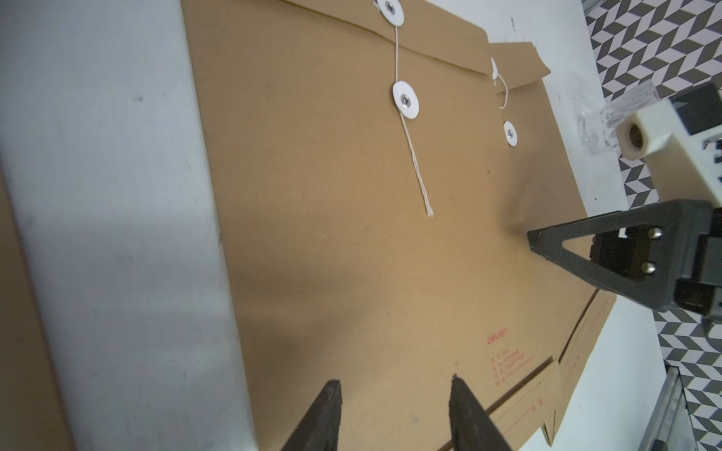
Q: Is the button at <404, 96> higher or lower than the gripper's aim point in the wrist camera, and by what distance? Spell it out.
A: up nine centimetres
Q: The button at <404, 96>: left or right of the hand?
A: right
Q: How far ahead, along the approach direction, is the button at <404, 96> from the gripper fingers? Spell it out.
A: fifteen centimetres
